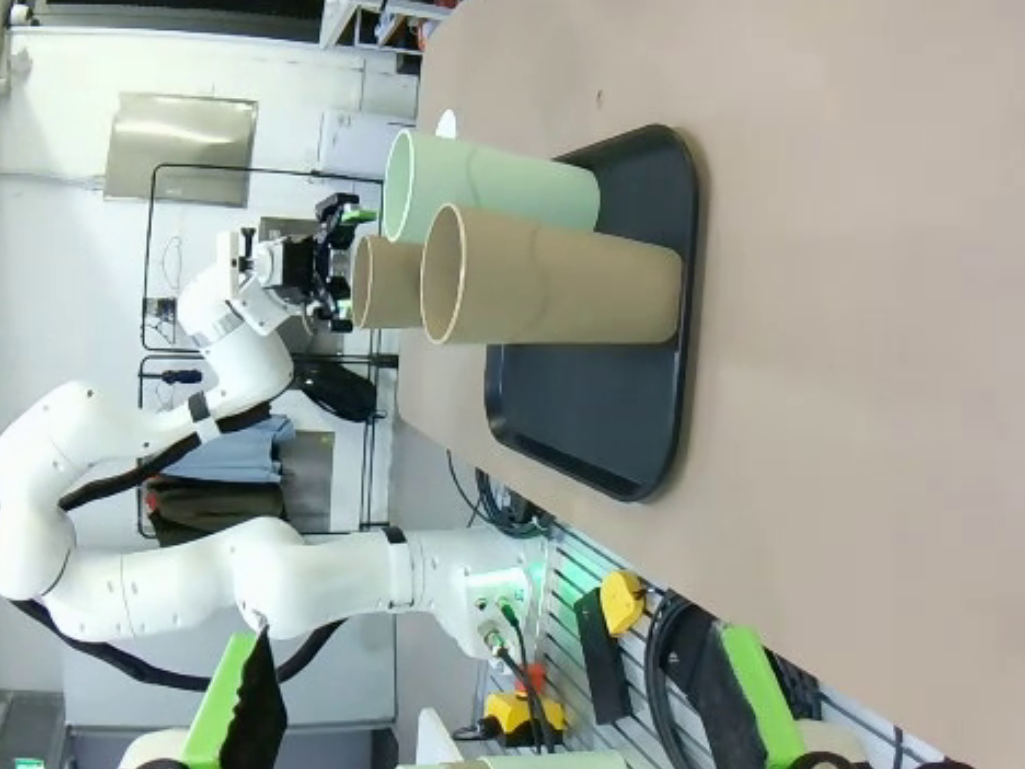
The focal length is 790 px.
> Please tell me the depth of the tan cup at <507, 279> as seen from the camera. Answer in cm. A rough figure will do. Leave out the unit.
44
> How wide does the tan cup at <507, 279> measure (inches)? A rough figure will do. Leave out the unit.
3
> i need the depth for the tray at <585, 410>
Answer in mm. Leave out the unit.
625
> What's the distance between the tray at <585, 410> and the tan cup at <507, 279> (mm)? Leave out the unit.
211
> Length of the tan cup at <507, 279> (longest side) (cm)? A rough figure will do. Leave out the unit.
17
